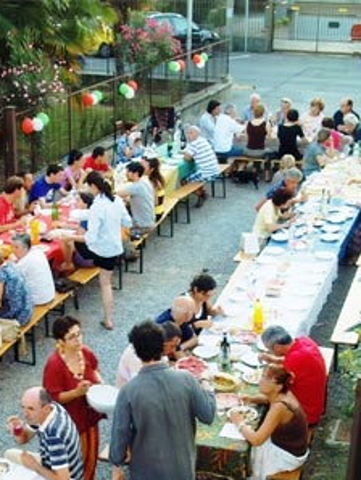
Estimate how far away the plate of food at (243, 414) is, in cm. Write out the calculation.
Endpoints: (228, 413), (259, 413)
Real size ≈ 23.9 cm
Size in pixels = 259 - 228 = 31 px
Focal length ≈ 890 px
Distance = focal length · real size / size in pixels = 890 · 23.9 / 31 = 686.2 cm
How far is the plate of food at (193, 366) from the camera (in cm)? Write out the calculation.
Endpoints: (178, 358), (205, 371)
Real size ≈ 25.7 cm
Size in pixels = √((205 - 178)² + (371 - 358)²) = 30 px
Distance = focal length · real size / size in pixels = 890 · 25.7 / 30 = 762.4 cm
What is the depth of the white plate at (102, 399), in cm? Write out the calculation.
Endpoints: (86, 393), (116, 402)
Real size ≈ 23.9 cm
Size in pixels = √((116 - 86)² + (402 - 393)²) = 31 px
Distance = focal length · real size / size in pixels = 890 · 23.9 / 31 = 686.2 cm
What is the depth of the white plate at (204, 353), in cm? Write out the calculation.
Endpoints: (193, 351), (219, 353)
Real size ≈ 23.6 cm
Size in pixels = √((219 - 193)² + (353 - 351)²) = 26 px
Distance = focal length · real size / size in pixels = 890 · 23.6 / 26 = 807.8 cm
